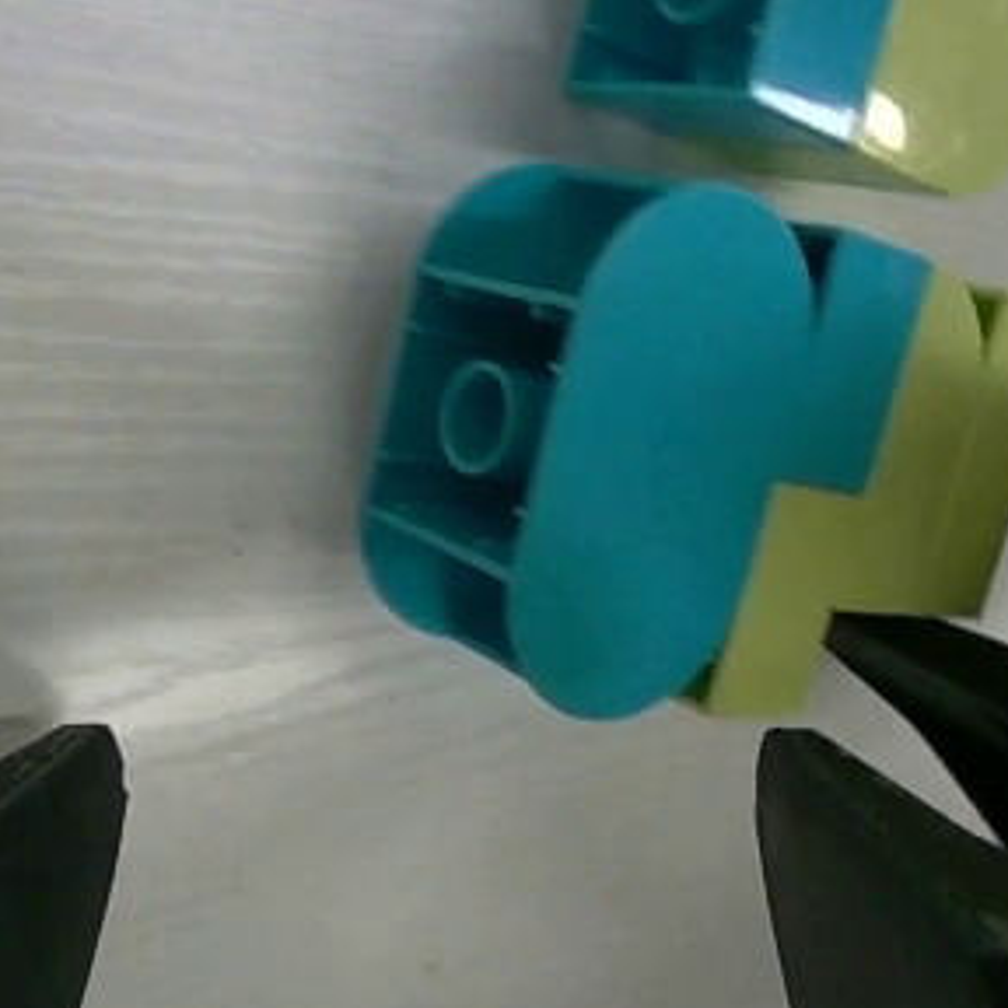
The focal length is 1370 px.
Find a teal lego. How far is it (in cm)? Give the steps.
Location: (635, 355)
Opposite edges: (549, 700), (699, 186)
Span in pixels = √((699 − 549)² + (700 − 186)²) = 535 px
Physical span ≈ 5.9 cm
Distance = focal length × physical span ÷ span in pixels = 1370 × 5.9 ÷ 535 = 15.1 cm
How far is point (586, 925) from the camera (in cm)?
22.6
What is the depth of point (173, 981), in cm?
17.7
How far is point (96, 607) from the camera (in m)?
0.153
